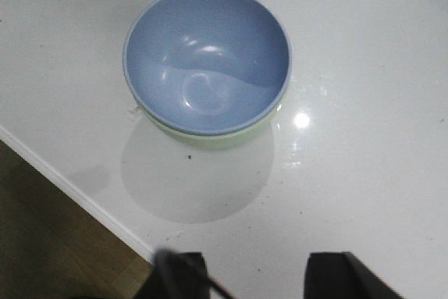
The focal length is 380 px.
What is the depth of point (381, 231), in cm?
32.8
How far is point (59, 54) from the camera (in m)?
0.402
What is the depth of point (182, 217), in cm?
33.2
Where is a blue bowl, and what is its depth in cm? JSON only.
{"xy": [207, 62], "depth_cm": 37.0}
